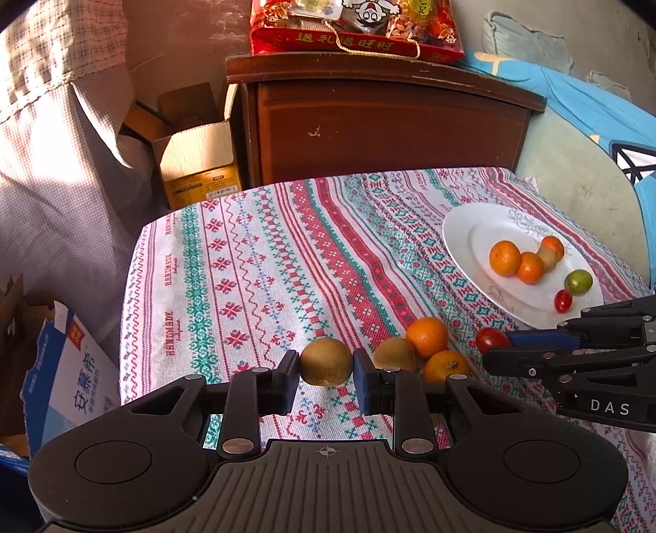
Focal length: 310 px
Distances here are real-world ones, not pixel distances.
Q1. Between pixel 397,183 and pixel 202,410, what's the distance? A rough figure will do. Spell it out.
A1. Thirty-six centimetres

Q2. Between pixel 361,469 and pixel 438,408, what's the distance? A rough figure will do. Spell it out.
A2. Five centimetres

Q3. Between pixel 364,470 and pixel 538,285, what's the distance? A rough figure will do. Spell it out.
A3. Twenty-nine centimetres

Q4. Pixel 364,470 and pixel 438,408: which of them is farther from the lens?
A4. Pixel 438,408

